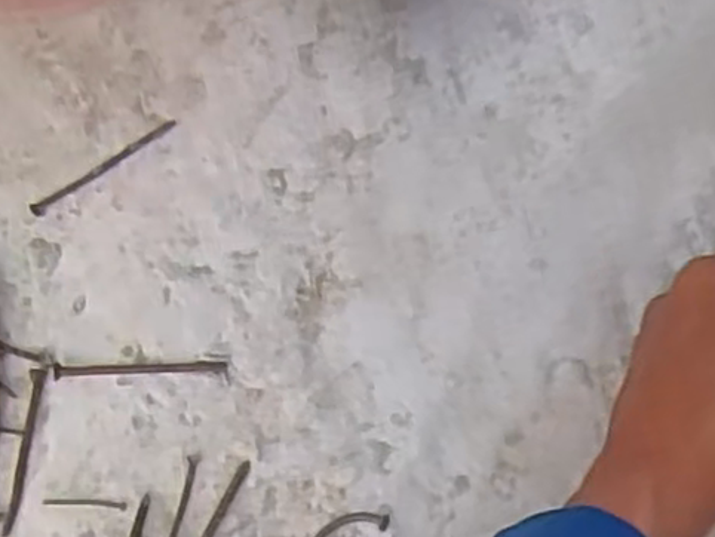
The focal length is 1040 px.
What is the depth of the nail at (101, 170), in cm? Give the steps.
Edges: (30, 213), (177, 122)
Actual span ≈ 7.6 cm
Span in the image = √((177 − 30)² + (213 − 122)²) = 173 px
Distance from the camera = focal length × actual span ÷ span in the image = 1040 × 7.6 ÷ 173 = 45.7 cm
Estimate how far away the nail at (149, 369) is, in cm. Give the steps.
Edges: (51, 372), (229, 366)
Actual span ≈ 7.7 cm
Span in the image = √((229 − 51)² + (372 − 366)²) = 178 px
Distance from the camera = focal length × actual span ÷ span in the image = 1040 × 7.7 ÷ 178 = 45.0 cm
